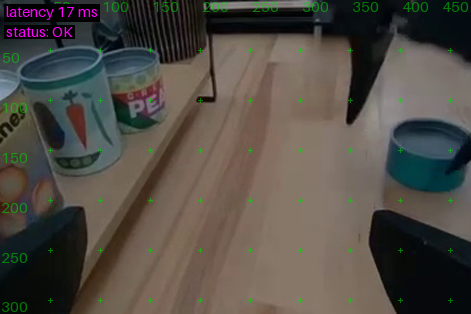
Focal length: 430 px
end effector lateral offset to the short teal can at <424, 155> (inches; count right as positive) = 6.6
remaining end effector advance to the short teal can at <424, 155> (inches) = 8.8
